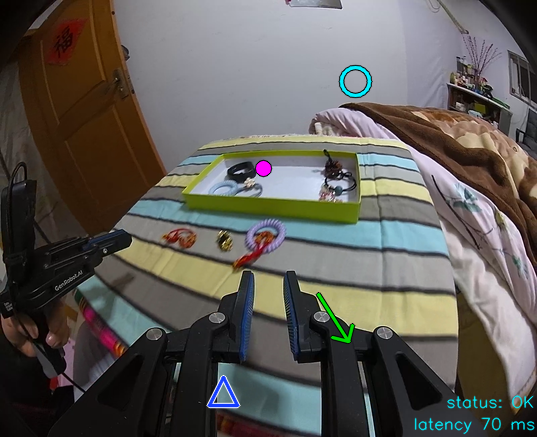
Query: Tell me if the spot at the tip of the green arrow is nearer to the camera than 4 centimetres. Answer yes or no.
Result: no
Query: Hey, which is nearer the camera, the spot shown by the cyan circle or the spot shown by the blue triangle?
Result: the spot shown by the blue triangle
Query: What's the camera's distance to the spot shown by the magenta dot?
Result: 40 centimetres
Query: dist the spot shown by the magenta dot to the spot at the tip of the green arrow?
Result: 38 centimetres
